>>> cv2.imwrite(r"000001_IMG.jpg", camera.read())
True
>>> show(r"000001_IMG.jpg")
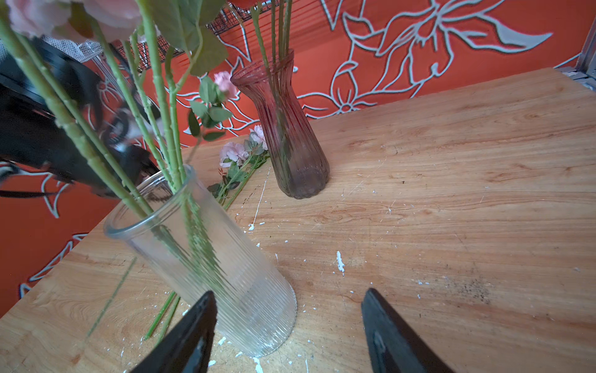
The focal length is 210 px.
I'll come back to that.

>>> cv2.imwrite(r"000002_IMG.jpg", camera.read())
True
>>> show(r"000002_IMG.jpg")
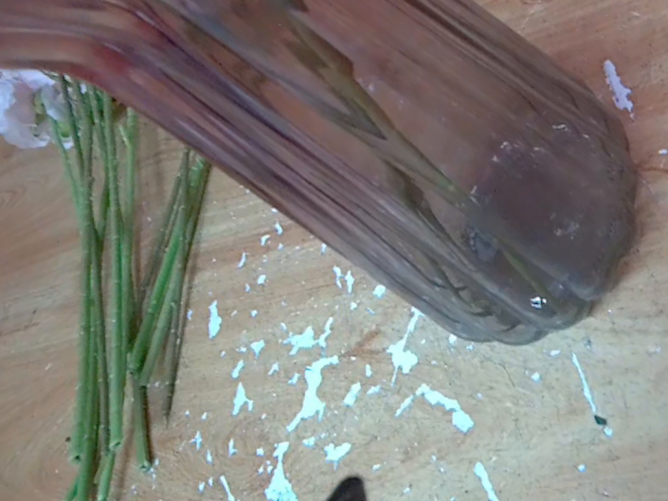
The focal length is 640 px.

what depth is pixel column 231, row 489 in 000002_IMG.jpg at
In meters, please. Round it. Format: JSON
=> {"result_m": 0.35}
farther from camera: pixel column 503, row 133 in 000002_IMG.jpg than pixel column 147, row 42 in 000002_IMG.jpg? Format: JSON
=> {"result": true}
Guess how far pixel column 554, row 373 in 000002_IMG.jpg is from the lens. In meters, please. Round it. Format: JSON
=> {"result_m": 0.24}
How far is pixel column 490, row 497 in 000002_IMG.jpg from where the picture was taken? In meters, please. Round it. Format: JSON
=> {"result_m": 0.24}
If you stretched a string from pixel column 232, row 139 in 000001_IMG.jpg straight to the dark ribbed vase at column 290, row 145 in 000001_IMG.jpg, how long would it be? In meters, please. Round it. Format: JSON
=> {"result_m": 0.46}
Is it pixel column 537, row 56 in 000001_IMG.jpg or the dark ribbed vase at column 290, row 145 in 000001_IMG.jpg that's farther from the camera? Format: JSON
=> {"result": "pixel column 537, row 56 in 000001_IMG.jpg"}
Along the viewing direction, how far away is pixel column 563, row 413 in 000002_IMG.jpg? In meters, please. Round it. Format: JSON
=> {"result_m": 0.23}
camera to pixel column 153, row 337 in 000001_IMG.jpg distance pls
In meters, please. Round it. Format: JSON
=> {"result_m": 0.30}
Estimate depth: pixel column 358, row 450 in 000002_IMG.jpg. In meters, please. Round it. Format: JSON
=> {"result_m": 0.30}
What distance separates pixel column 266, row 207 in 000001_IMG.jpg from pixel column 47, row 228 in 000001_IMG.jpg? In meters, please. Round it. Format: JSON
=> {"result_m": 0.64}
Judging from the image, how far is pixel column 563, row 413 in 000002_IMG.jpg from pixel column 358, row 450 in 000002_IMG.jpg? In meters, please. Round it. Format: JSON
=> {"result_m": 0.10}
